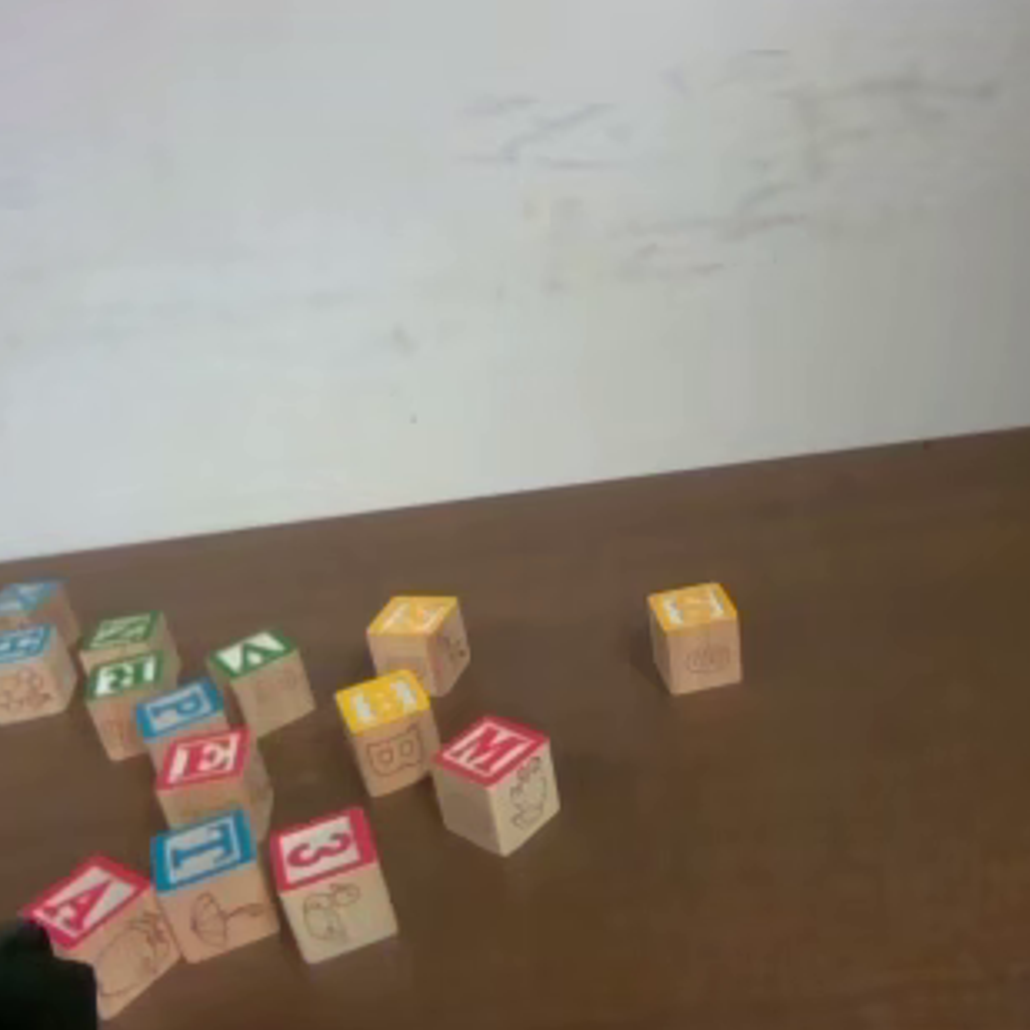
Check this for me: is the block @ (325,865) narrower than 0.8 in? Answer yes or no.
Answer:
no
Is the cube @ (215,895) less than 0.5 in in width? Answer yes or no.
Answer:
no
